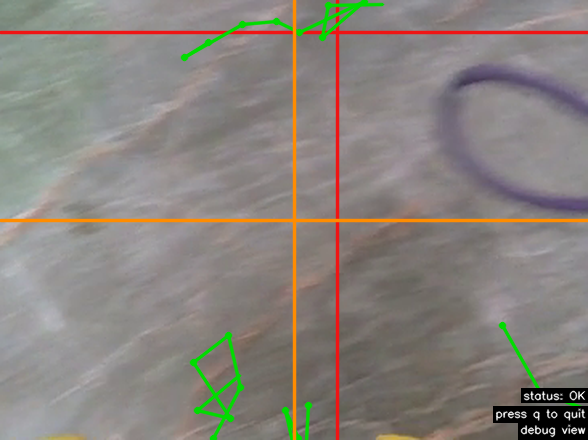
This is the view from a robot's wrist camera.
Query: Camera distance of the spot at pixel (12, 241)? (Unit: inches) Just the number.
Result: 5.4
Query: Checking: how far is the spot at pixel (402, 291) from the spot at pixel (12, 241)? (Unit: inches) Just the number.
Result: 3.4
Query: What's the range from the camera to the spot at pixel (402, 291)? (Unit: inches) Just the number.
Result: 4.8
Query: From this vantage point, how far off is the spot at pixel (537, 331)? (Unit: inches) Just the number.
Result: 4.6
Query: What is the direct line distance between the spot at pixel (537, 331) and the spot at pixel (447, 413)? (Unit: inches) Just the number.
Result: 0.9
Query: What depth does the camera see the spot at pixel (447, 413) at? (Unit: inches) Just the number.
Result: 4.7
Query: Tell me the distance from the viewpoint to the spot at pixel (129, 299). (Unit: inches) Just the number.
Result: 5.2
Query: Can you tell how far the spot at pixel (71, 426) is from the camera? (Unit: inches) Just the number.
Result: 5.2
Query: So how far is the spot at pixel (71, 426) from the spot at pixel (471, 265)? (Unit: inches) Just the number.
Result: 3.5
